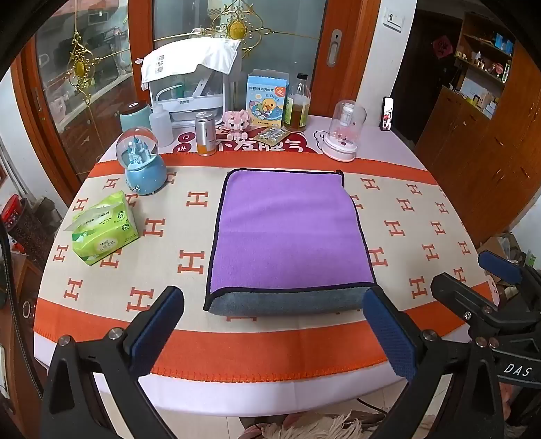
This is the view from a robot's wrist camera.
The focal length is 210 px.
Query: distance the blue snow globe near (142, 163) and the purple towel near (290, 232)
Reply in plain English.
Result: The blue snow globe near (142, 163) and the purple towel near (290, 232) sit about 34.4cm from each other.
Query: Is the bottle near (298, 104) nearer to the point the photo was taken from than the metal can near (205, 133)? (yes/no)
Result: no
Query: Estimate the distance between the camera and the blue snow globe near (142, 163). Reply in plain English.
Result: In this image, the depth of the blue snow globe near (142, 163) is roughly 38.9cm.
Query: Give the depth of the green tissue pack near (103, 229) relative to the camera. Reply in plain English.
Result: The green tissue pack near (103, 229) lies at roughly 29.8cm from the camera.
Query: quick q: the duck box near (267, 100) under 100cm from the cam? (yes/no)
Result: yes
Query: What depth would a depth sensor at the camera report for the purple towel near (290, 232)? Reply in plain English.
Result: The z-distance from the camera to the purple towel near (290, 232) is 40.0cm.
